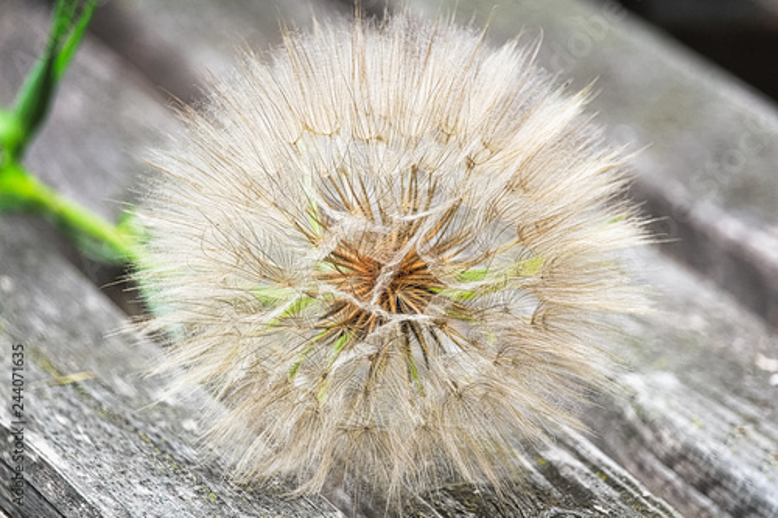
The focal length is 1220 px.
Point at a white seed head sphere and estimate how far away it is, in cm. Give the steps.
Pixel: (386, 259)
Edge pixels: (167, 366), (610, 151)
Apparent size = sqrt((610 - 167)**2 + (366 - 151)**2) = 492 px
True size ~ 8.0 cm
Distance = focal length * true size / apparent size = 1220 * 8.0 / 492 = 19.8 cm
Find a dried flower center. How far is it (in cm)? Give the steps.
Pixel: (375, 288)
Edge pixels: (324, 280), (439, 282)
Apparent size = sqrt((439 - 324)**2 + (282 - 280)**2) = 115 px
True size ~ 1.9 cm
Distance = focal length * true size / apparent size = 1220 * 1.9 / 115 = 20.2 cm
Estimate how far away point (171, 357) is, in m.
0.202
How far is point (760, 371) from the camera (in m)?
0.246
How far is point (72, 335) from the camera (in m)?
0.238
